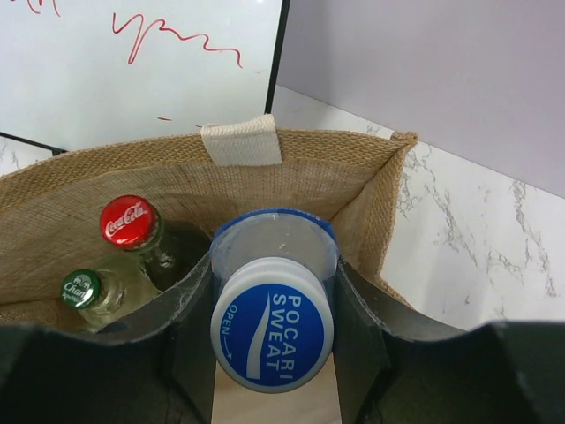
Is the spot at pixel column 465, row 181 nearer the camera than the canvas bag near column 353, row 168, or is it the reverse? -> the canvas bag near column 353, row 168
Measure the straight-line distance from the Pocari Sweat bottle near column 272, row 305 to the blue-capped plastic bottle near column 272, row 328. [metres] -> 0.007 metres
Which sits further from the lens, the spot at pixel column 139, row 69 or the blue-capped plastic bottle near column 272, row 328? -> the spot at pixel column 139, row 69
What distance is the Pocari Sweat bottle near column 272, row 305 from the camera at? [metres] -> 0.099 metres
